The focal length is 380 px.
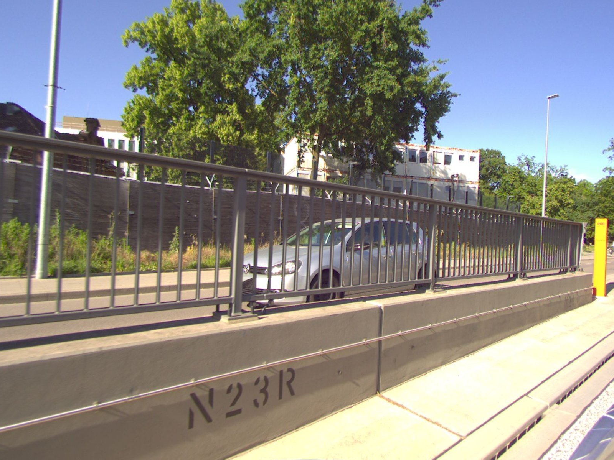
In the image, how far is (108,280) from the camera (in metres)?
7.52

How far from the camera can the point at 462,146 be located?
34091mm

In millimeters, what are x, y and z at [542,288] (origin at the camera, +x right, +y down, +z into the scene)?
(3632, 871, 5853)

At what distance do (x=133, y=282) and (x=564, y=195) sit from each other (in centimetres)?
5222

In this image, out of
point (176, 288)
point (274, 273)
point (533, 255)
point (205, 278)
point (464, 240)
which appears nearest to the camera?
point (464, 240)

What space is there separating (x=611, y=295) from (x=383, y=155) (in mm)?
15824

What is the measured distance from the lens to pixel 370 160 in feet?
106

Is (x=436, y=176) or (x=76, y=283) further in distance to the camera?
(x=436, y=176)

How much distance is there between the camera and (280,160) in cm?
3950

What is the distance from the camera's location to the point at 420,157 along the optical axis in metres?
39.6

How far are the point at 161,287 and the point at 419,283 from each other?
16.0ft

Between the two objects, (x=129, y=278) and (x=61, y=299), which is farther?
(x=129, y=278)

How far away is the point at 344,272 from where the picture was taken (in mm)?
5646

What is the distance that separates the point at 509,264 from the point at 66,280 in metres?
7.70

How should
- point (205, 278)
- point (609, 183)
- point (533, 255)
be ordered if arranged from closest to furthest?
1. point (533, 255)
2. point (205, 278)
3. point (609, 183)

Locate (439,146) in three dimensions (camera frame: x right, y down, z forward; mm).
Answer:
(11808, -7128, 33631)

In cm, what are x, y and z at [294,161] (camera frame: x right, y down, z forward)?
(-105, -555, 3185)

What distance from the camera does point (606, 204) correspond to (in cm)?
5915

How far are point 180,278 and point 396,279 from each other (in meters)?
4.54

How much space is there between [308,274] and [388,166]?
2230 cm

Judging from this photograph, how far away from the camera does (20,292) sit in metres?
6.12

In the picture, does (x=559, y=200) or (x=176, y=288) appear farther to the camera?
(x=559, y=200)

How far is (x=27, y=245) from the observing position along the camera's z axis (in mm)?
7917
